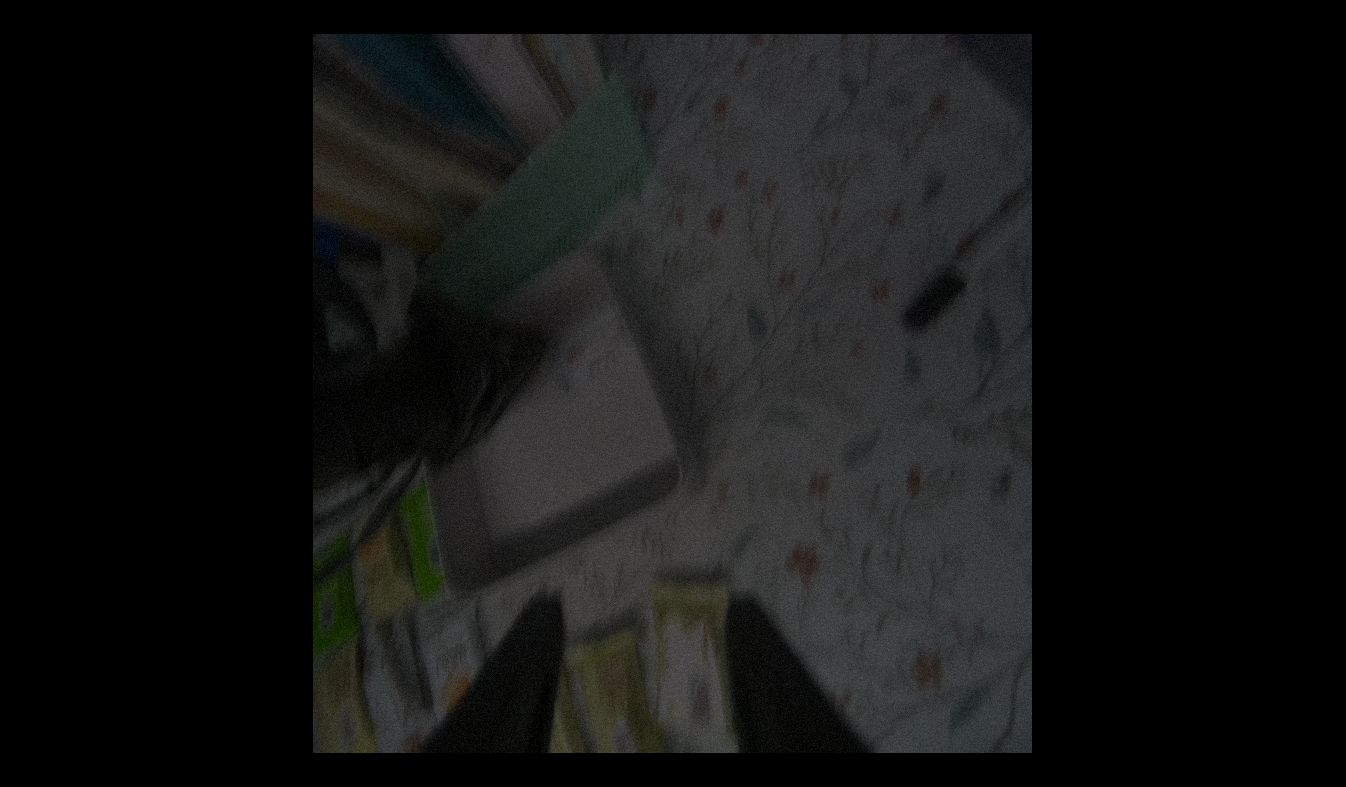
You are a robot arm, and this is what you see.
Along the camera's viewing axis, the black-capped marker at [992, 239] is 25.3 cm out.
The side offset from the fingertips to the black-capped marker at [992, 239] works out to 21.6 cm right.
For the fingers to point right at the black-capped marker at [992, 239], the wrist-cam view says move up.
